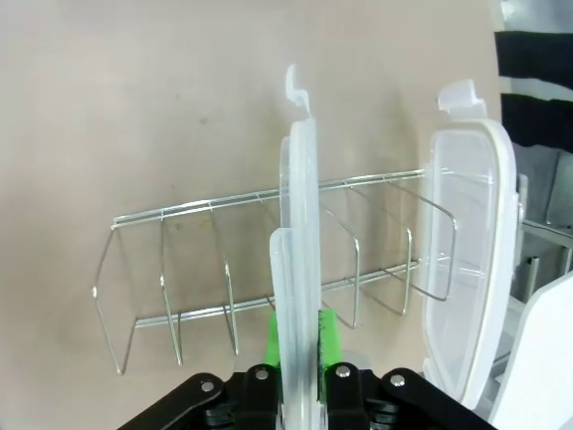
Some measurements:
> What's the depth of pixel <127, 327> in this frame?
approx. 27.3 centimetres
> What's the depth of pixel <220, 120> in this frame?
approx. 25.7 centimetres
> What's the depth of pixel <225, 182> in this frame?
approx. 26.8 centimetres
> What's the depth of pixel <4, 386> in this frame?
approx. 24.9 centimetres
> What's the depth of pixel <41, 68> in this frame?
approx. 20.7 centimetres
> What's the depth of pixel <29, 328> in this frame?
approx. 24.7 centimetres
